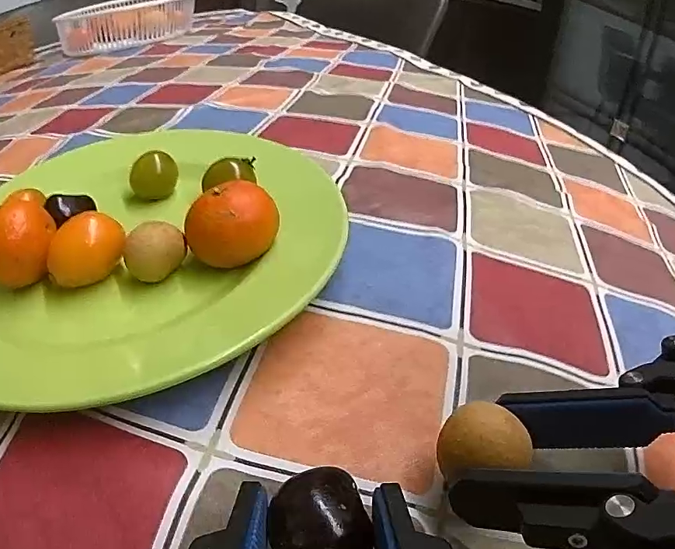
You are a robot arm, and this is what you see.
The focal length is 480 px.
Please report the distance between the lens and the spot at [85, 229]. (Unit: centimeters)
Answer:
18.4
Depth-wise, which is further back, the spot at [234, 195] or the spot at [387, 135]?
Answer:
spot at [387, 135]
How far is the spot at [184, 352] from me, looking through this camera in centimeters?
Answer:
14.9
Work out whether the spot at [293, 152] or the spot at [30, 354] is the more distant one.
Answer:
spot at [293, 152]
